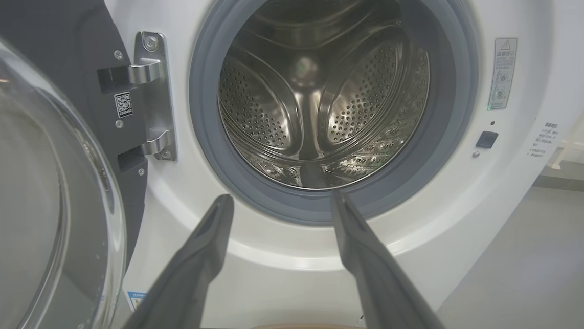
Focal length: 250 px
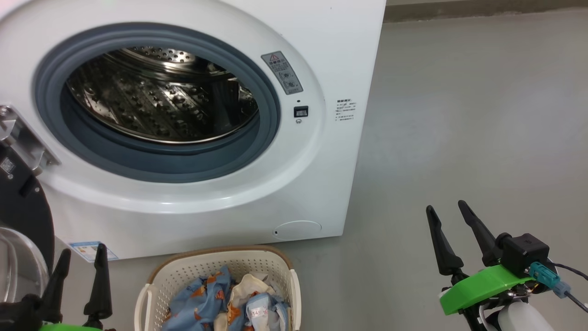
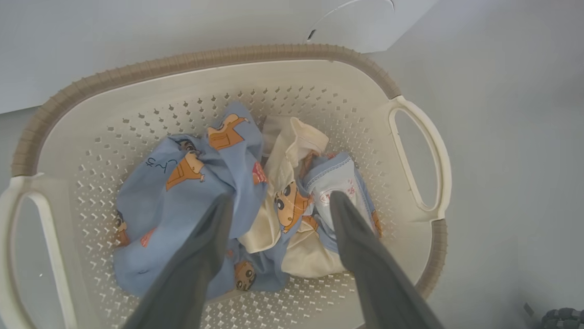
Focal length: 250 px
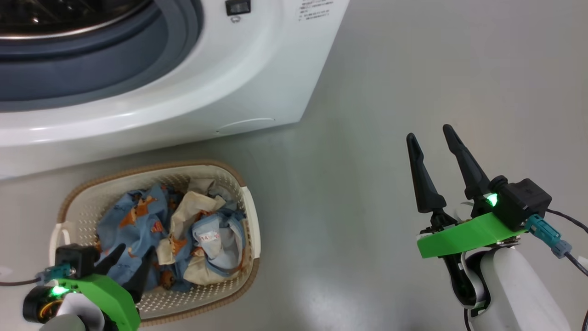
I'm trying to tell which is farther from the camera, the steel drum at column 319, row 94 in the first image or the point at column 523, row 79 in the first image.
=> steel drum at column 319, row 94 in the first image
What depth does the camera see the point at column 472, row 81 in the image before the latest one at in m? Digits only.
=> 0.378
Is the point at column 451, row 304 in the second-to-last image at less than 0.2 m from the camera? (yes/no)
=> No.
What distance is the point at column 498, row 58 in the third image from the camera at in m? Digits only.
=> 0.400
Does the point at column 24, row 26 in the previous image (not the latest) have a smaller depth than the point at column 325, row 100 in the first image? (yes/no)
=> Yes.
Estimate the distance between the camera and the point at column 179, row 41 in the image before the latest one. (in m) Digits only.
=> 0.181
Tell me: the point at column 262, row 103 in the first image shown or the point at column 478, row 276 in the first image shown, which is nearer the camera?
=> point at column 262, row 103 in the first image shown
